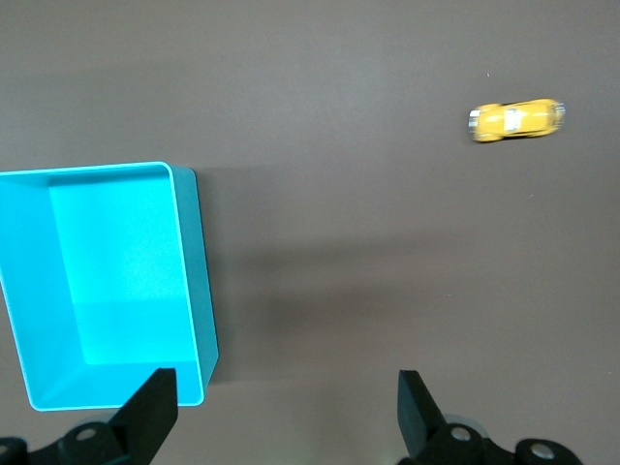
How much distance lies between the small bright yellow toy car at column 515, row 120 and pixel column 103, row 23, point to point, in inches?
approx. 22.3in

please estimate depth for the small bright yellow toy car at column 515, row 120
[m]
approx. 0.495m

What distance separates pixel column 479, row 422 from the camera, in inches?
approx. 23.6in

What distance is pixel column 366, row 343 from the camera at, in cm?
approx. 57.9cm

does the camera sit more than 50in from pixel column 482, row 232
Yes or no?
no

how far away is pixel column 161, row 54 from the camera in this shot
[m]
approx. 0.505m

